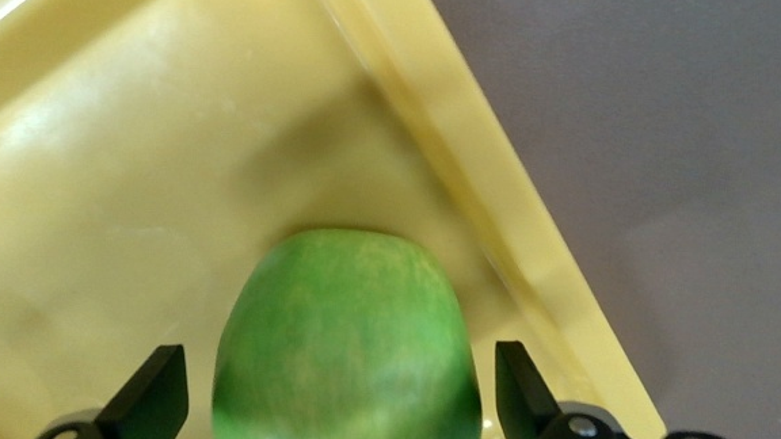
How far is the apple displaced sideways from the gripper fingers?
Right by 0.3 cm
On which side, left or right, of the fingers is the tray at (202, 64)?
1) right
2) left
2
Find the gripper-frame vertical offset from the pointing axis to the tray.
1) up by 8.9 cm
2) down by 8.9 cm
1
